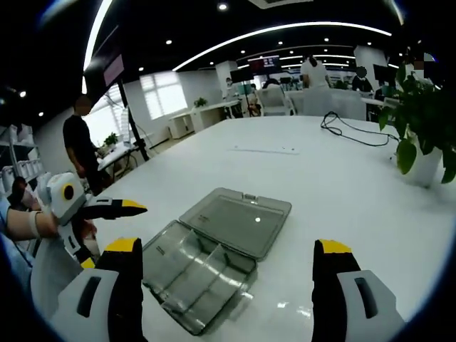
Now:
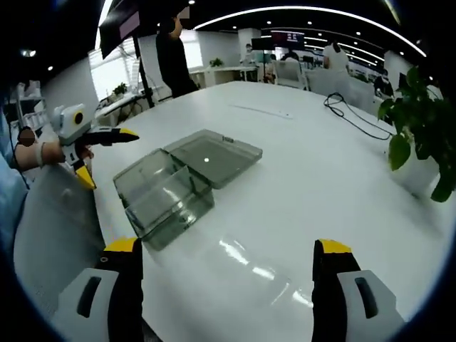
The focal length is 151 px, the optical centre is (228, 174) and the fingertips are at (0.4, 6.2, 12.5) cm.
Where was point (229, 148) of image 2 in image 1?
[253, 206]
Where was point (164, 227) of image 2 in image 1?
[218, 318]
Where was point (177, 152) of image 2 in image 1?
[195, 221]
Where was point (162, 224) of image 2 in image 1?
[217, 317]
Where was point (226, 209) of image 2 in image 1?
[272, 276]
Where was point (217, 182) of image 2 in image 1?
[261, 257]
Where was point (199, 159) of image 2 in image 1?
[225, 227]
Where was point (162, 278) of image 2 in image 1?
out of view
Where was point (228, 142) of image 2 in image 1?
[249, 200]
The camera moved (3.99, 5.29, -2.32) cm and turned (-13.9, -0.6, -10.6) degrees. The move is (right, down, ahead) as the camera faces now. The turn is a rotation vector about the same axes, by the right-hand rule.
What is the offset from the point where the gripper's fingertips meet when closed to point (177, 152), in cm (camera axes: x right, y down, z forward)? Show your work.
In image 1: (195, 221)
Lens distortion: too large to triangulate
Depth ~ 29.1 cm
Right of the camera ~ -10.4 cm
Down from the camera ~ -4.5 cm
Offset = (right, down, depth) - fingertips = (-10.4, -4.5, 29.1) - (0.4, 6.2, 12.5) = (-10.8, -10.7, 16.6) cm
Between the fingers? no
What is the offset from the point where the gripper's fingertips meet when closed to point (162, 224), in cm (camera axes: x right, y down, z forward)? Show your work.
In image 1: (217, 317)
Lens distortion: too large to triangulate
Depth ~ 15.2 cm
Right of the camera ~ -7.4 cm
Down from the camera ~ 5.7 cm
Offset = (right, down, depth) - fingertips = (-7.4, 5.7, 15.2) - (0.4, 6.2, 12.5) = (-7.8, -0.5, 2.7) cm
Between the fingers? no
